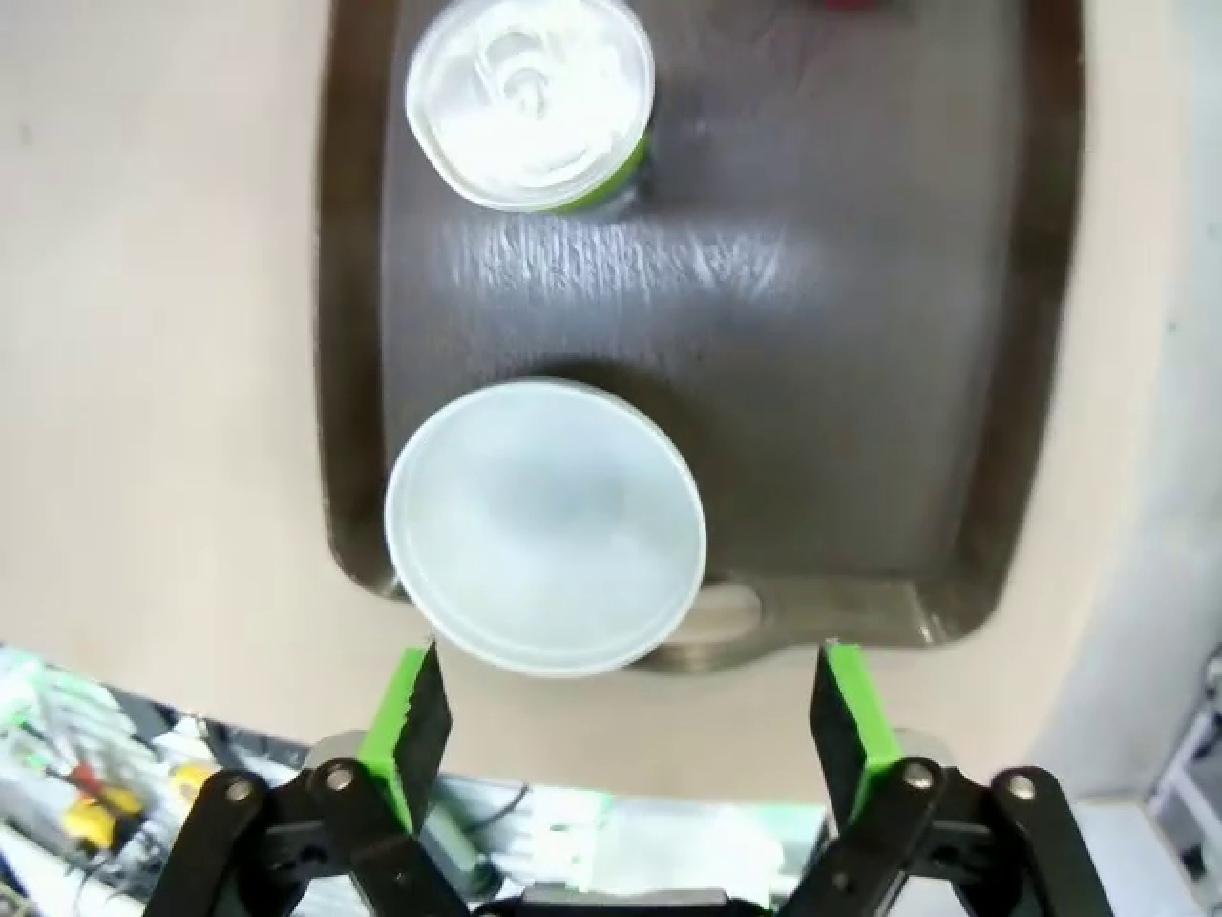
Measure the width of the white bowl at <545, 516> from the image. Report lengths in centimeters. Digits only. Answer: 12
How far from the white bowl at <545, 516> is the can at <527, 94>? Report lengths in centimeters. Digits only. Answer: 18
Please tell me the depth of the can at <527, 94> as seen from the camera. Report lengths in centimeters. Digits only. Answer: 13
